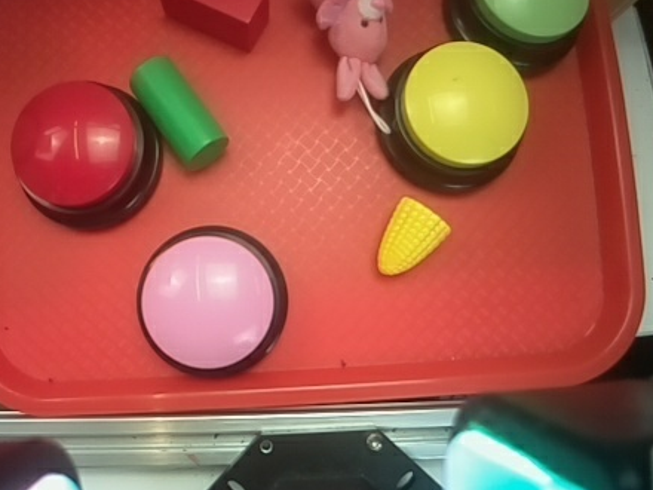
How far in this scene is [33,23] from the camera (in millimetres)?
296

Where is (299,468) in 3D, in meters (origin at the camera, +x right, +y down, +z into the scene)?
(-0.014, 0.121, 0.256)

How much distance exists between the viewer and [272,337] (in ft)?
0.883

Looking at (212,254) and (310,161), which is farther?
(310,161)

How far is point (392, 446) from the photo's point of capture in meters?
0.269

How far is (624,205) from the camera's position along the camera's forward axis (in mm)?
309

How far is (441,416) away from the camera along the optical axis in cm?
28.3

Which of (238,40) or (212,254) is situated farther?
(238,40)

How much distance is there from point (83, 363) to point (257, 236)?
12.8 centimetres

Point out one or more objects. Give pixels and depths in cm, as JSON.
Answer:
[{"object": "pink button", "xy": [211, 300], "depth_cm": 25.1}, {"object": "corn cob", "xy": [411, 236], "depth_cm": 28.2}, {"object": "yellow button", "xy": [460, 107], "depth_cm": 27.8}, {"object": "green cylinder", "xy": [181, 112], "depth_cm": 26.9}, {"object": "pink plush toy", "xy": [353, 17], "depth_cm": 28.3}, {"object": "red button", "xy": [80, 147], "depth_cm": 25.4}]

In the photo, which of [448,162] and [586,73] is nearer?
[448,162]

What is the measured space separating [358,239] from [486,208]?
0.082m

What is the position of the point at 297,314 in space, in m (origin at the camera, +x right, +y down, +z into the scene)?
(-0.017, 0.040, 0.289)

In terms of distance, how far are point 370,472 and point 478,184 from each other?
0.181 metres

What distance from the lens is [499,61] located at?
28.5 centimetres

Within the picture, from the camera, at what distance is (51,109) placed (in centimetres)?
25.4

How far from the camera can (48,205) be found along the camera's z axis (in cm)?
26.3

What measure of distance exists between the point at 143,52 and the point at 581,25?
10.57 inches
